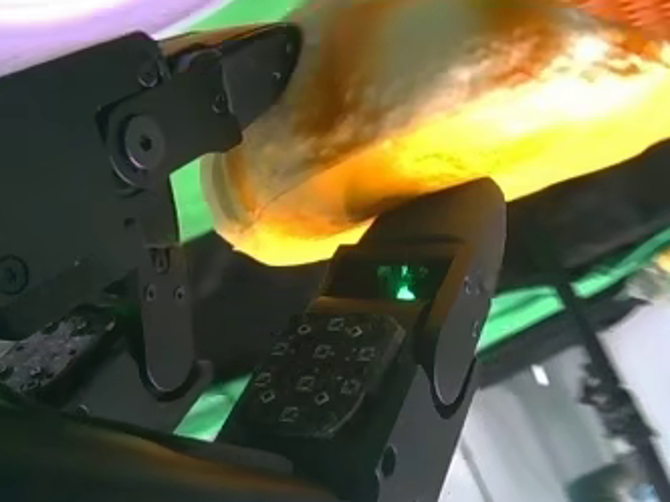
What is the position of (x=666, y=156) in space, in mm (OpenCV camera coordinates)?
(390, -111, 913)

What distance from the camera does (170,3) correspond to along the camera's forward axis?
1.054ft

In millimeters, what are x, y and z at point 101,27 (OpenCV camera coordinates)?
(-92, -89, 319)

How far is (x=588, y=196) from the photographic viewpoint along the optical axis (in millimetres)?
917

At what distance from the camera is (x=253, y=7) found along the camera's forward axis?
0.36 m

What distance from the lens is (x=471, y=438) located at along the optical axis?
69.25 inches

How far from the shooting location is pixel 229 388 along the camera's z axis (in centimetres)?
87.0

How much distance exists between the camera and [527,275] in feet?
2.93

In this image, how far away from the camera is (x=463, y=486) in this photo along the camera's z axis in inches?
68.64

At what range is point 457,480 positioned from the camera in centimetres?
175.0

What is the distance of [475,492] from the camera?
5.691 ft
